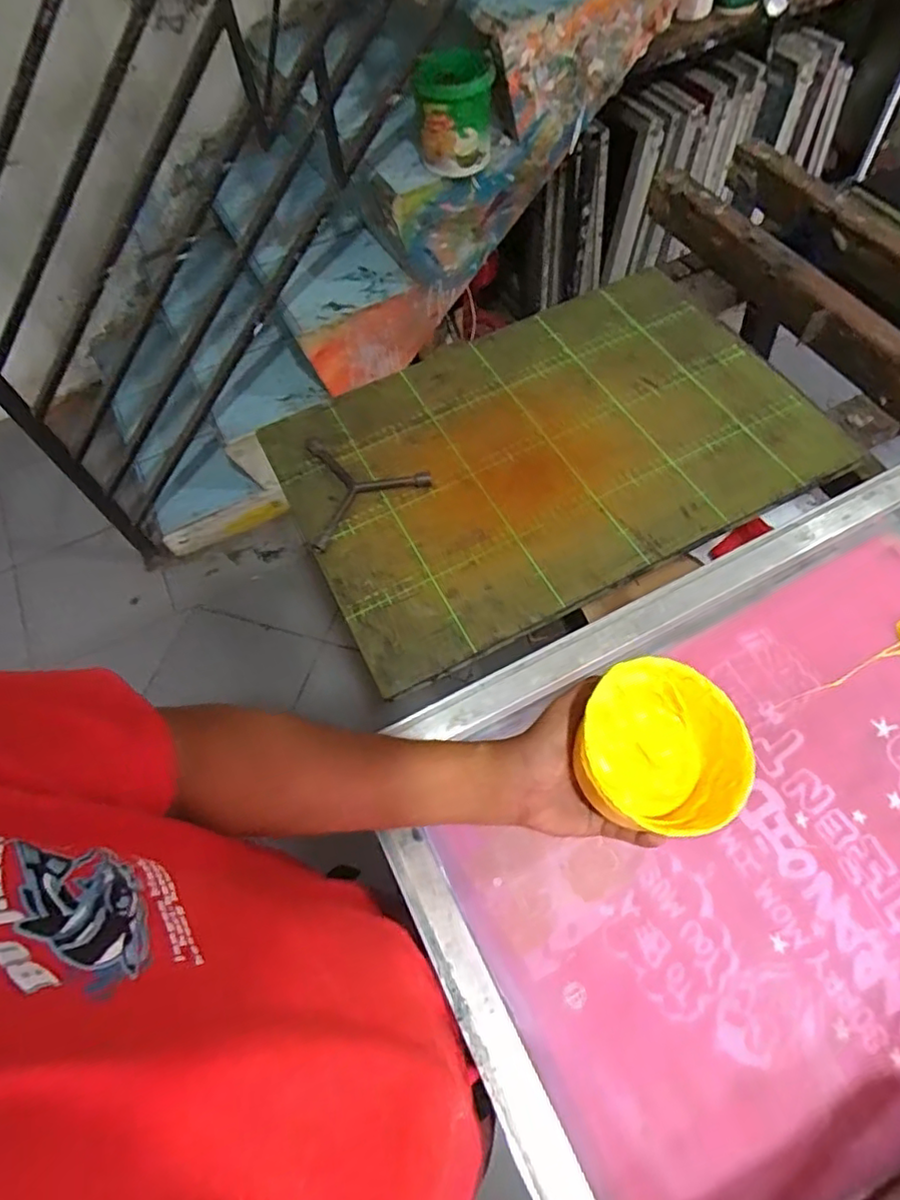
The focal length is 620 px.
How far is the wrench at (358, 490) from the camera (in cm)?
71.2
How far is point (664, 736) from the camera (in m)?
0.397
